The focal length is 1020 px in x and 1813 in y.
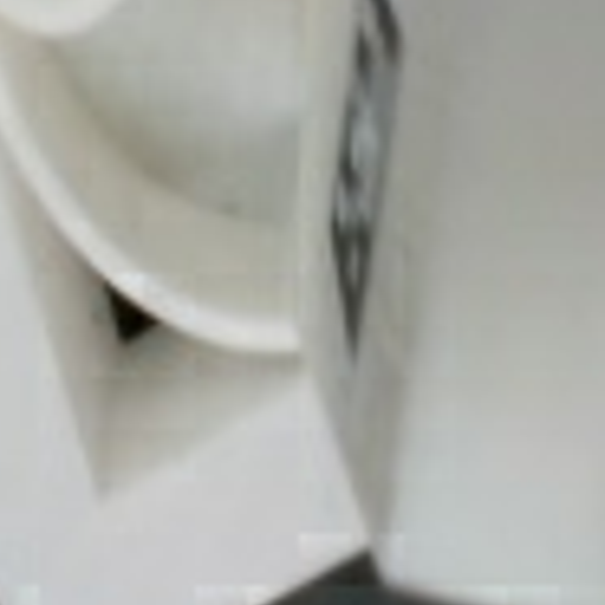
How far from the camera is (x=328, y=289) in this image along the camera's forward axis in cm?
11.5

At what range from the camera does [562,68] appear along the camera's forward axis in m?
0.08

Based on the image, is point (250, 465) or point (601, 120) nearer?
point (601, 120)

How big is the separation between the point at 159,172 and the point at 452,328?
0.10m

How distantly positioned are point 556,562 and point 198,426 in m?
0.09

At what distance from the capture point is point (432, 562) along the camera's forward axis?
86 mm

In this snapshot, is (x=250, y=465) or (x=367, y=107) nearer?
(x=367, y=107)

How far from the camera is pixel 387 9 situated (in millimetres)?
101

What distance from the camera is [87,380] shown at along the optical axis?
0.18m

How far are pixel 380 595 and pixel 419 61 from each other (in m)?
0.13

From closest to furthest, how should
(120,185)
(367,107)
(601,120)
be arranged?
(601,120)
(367,107)
(120,185)

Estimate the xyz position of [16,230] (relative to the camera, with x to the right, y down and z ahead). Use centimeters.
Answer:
(-4.4, -0.6, 15.9)

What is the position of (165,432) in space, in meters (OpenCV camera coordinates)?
(-0.023, 0.012, 0.172)

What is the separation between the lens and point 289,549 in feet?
0.57

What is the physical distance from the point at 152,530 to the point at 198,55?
0.147ft

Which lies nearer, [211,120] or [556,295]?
[556,295]

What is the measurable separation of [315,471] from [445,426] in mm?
86

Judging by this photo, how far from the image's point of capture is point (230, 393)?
0.562ft

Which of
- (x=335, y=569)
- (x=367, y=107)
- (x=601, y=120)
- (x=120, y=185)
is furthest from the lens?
(x=335, y=569)

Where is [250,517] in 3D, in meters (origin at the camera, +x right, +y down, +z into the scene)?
(-0.009, 0.020, 0.171)

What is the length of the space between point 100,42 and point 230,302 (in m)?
0.03

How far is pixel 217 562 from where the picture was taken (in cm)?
17.3

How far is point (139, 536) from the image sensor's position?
17.2 centimetres
